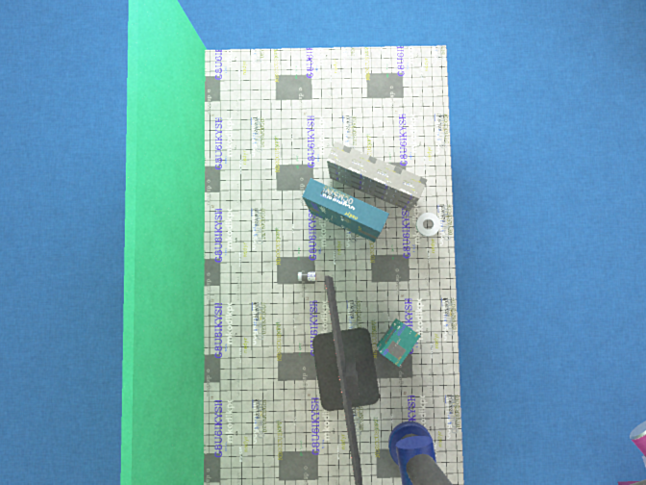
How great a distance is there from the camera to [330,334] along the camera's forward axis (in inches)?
56.07

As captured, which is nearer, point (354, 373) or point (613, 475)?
point (354, 373)

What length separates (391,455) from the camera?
1363mm

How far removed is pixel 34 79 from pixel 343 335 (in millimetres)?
1788

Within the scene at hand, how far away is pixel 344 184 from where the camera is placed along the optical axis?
4.800 feet

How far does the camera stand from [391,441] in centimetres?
136.5

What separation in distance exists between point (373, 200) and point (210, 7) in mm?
1315

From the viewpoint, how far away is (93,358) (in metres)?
2.073

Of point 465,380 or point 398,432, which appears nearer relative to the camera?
point 398,432

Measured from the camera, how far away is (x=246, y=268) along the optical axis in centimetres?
146.4

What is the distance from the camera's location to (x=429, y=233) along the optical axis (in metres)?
1.425

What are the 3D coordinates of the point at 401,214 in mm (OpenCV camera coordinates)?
(234, -84, 1453)

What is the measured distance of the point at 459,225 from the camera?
204.0 cm

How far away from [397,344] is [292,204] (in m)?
0.515

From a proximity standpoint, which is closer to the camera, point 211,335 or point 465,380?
point 211,335

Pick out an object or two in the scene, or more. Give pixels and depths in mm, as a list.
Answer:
- box (397, 342): 1263 mm
- monitor (329, 376): 1414 mm

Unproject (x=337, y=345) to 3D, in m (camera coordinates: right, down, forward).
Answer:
(0.032, 0.218, 1.038)

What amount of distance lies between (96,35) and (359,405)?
1907 mm
